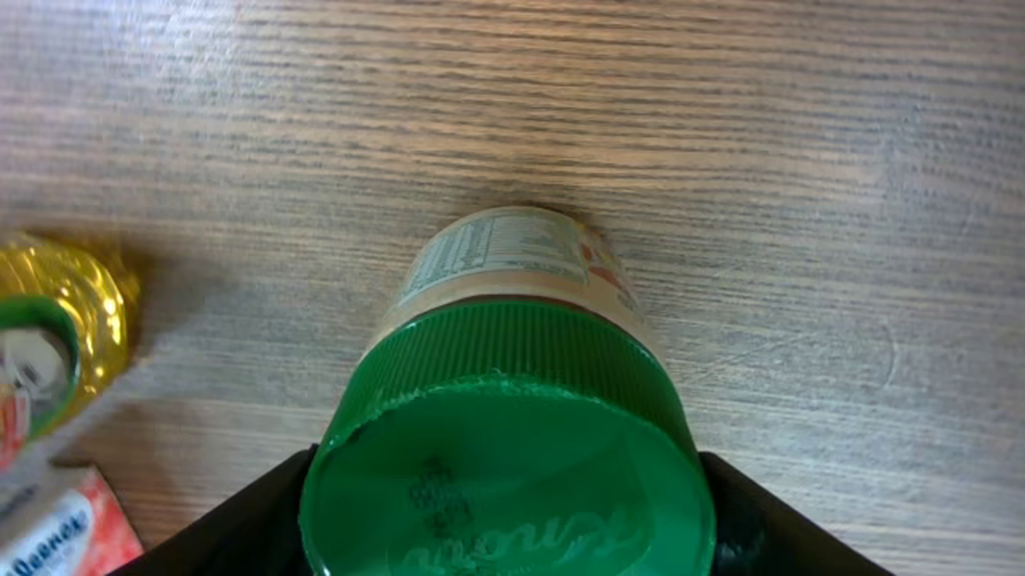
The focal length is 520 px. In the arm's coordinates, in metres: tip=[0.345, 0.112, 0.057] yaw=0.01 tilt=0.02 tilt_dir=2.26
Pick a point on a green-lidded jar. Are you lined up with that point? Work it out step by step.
Green-lidded jar: at (506, 466)
Going straight down, the gripper lands at: (506, 477)
Offset right in the image ≈ 0.001 m
Offset up in the image ≈ 0.017 m
Image right, in the arm's axes = (cos(yaw), sin(yaw)) = (cos(0.01), sin(0.01)) = (1.000, 0.010)
Image up, in the arm's axes = (-sin(yaw), cos(yaw)) = (-0.010, 1.000)
Move = offset right × image right + offset up × image up = 0.001 × (1.000, 0.010) + 0.017 × (-0.010, 1.000) = (0.001, 0.017) m
New position = tip + move = (0.345, 0.112) + (0.001, 0.017) = (0.346, 0.129) m
Distance to move = √(0.001² + 0.017²) = 0.017 m
Lined up (within 0.02 m)? 0.017 < 0.02, so yes
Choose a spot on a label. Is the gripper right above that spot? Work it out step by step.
Label: at (518, 250)
Going straight down, the gripper lands at: (506, 477)
Offset right in the image ≈ 0.002 m
Offset up in the image ≈ 0.033 m
Image right, in the arm's axes = (cos(yaw), sin(yaw)) = (cos(0.01), sin(0.01)) = (1.000, 0.010)
Image up, in the arm's axes = (-sin(yaw), cos(yaw)) = (-0.010, 1.000)
Move = offset right × image right + offset up × image up = 0.002 × (1.000, 0.010) + 0.033 × (-0.010, 1.000) = (0.002, 0.033) m
New position = tip + move = (0.345, 0.112) + (0.002, 0.033) = (0.347, 0.145) m
Distance to move = √(0.002² + 0.033²) = 0.033 m
Lined up (within 0.02 m)? 0.033 ≥ 0.02, so no
